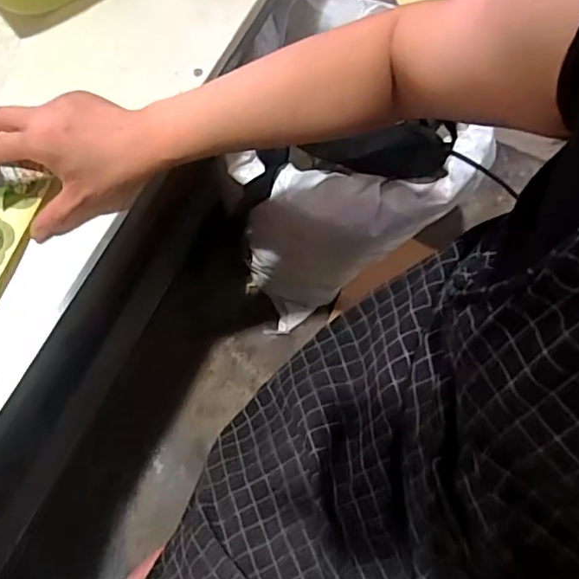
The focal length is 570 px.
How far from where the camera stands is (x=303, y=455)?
0.47 m

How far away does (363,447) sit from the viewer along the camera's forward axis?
1.472ft

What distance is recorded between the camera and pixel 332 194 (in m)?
0.70

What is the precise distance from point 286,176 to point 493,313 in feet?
1.41

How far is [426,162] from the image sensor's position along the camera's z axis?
72.7 centimetres

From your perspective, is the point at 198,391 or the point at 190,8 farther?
the point at 198,391

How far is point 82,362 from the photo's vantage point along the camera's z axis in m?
0.91

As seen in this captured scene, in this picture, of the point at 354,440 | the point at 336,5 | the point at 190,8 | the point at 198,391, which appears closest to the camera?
the point at 354,440

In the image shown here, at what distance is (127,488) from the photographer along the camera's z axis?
90.6 cm

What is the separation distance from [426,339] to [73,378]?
64.7 cm

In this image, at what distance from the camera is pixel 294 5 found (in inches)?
29.78

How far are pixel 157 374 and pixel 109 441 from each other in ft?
0.43

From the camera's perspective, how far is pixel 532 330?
288 mm

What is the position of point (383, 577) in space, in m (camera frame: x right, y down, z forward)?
(0.060, 0.196, 0.440)

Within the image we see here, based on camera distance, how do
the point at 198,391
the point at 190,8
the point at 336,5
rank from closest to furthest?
the point at 190,8 → the point at 336,5 → the point at 198,391

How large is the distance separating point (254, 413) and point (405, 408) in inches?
5.61

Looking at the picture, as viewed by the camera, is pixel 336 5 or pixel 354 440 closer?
pixel 354 440

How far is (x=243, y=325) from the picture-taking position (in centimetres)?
99.9

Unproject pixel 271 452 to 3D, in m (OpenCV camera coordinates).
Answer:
(-0.019, 0.130, 0.488)

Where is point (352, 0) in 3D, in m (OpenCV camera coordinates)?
(0.087, -0.407, 0.775)

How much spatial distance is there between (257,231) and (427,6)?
0.51m

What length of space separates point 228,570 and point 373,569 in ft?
0.33
